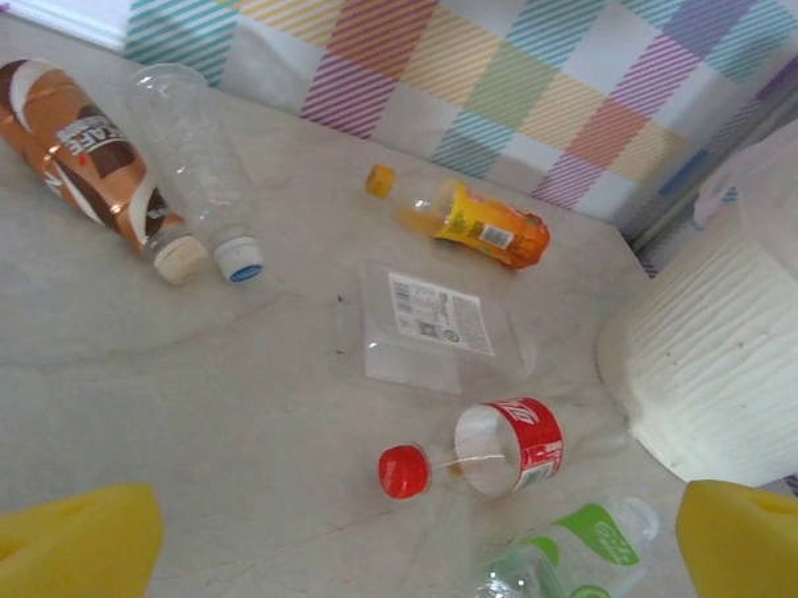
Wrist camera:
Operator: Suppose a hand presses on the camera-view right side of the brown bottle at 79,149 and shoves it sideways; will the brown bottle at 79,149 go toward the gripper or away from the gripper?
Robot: away from the gripper
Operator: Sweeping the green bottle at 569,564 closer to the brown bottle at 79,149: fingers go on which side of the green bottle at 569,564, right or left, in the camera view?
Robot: right
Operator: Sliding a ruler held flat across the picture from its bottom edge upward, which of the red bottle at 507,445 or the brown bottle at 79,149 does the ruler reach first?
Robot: the red bottle
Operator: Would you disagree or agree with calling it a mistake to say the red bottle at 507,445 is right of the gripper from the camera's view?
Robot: disagree
